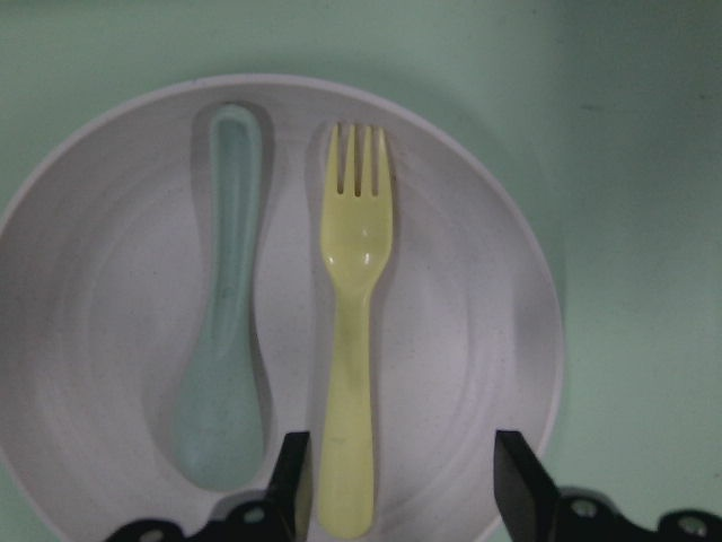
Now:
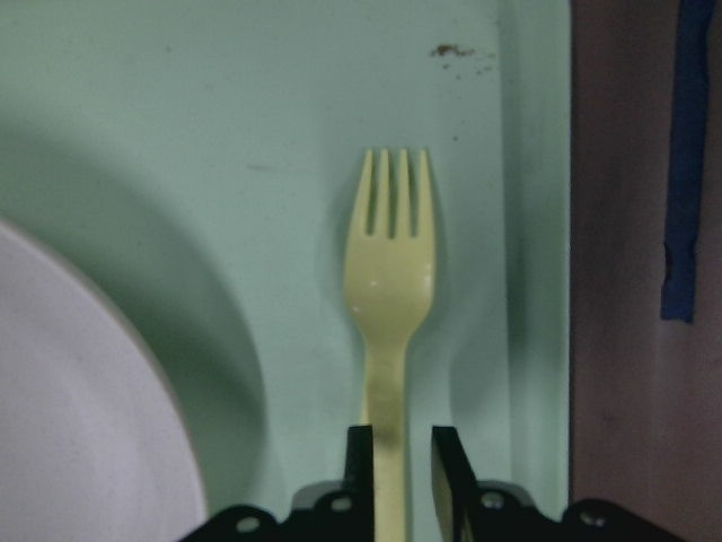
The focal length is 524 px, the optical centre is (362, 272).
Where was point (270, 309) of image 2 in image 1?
[582, 227]
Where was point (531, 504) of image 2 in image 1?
on the gripper
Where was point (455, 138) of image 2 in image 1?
out of view
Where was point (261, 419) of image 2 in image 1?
[562, 321]
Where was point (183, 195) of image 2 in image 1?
[528, 131]
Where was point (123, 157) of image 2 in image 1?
[485, 99]
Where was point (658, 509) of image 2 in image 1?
out of view
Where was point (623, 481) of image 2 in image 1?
out of view
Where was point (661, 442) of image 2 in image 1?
out of view
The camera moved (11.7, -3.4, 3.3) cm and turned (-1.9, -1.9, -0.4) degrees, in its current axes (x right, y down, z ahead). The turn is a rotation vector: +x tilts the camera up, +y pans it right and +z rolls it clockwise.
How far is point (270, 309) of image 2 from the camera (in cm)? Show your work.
Same point in image 1: (582, 227)
Lens distortion: small
Without the rotation = (582, 227) rotated by (1.9, 1.9, 0.4) degrees = (604, 210)
Shift in x = 604 - 270 = 334 px
Pixels from centre = 604 - 362 = 242 px
Depth = (focal length * move right - pixels from centre * move ahead) / shift = (524 * 11.7 - 242 * 3.3) / 334 = (6130.8 - 798.6) / 334 = 5332.2 / 334 = 16.0 cm
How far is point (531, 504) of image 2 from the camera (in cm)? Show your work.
Same point in image 1: it moves with the camera, so can't triangulate
Estimated depth ≈ 11.7 cm
